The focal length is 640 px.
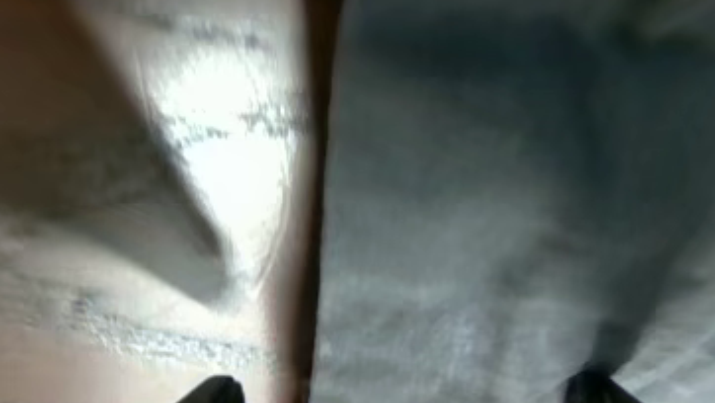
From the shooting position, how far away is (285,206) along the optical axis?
0.093 metres

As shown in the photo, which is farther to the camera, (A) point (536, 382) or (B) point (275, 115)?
(A) point (536, 382)

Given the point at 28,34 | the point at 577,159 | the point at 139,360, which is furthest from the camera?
the point at 139,360

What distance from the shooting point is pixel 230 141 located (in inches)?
3.24

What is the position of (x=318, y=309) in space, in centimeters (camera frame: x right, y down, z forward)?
(-0.6, 1.7, 10.3)

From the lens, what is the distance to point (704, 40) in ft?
0.264

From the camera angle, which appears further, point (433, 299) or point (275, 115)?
point (433, 299)

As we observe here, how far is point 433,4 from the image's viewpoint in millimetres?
72

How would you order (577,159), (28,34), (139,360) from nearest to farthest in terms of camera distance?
(28,34) → (577,159) → (139,360)

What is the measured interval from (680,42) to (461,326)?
0.183ft

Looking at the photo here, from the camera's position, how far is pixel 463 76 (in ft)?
0.257

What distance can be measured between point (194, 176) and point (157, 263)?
0.018 m

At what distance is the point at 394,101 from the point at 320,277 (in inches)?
1.25

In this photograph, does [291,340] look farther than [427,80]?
Yes

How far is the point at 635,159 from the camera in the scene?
0.298 ft

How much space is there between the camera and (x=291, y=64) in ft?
0.251

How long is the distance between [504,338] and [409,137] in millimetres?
47

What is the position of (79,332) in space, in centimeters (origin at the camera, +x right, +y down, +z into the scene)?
(-4.2, 2.0, 10.2)

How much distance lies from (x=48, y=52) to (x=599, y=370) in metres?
0.106

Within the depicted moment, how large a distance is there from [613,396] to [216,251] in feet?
0.191

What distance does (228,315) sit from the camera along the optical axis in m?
0.107

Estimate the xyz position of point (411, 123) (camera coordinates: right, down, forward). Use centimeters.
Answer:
(0.7, -1.0, 8.2)

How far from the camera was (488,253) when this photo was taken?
9.8 cm
